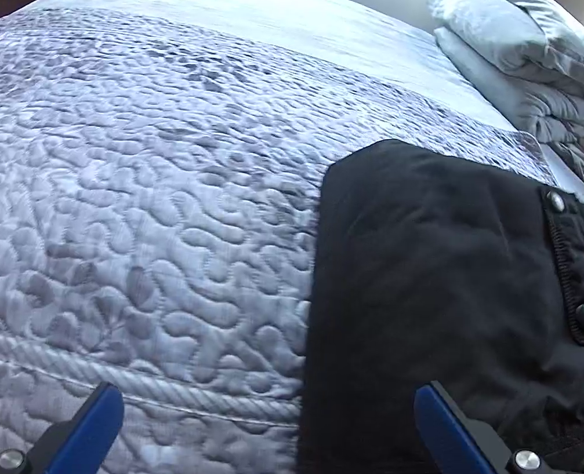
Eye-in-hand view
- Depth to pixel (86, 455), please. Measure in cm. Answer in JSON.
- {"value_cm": 7.3}
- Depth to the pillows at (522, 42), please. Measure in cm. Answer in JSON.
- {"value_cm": 76.8}
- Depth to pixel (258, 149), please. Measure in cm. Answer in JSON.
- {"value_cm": 34.0}
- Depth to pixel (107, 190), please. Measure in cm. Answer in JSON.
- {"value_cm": 24.0}
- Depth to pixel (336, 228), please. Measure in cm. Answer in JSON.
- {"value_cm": 25.9}
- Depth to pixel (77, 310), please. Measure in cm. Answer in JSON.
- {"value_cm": 17.9}
